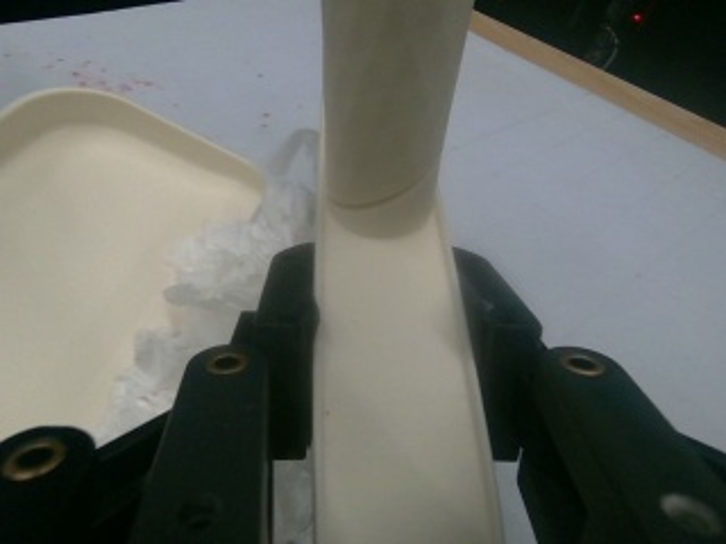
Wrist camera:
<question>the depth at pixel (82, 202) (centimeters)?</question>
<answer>20.2 cm</answer>
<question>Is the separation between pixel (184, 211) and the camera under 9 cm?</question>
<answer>no</answer>
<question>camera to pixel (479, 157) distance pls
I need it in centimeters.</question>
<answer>29.2 cm</answer>
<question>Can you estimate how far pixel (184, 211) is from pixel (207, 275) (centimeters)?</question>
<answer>3.9 cm</answer>
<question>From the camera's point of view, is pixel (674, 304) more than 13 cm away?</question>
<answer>yes</answer>
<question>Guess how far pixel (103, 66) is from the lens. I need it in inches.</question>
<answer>12.1 in</answer>
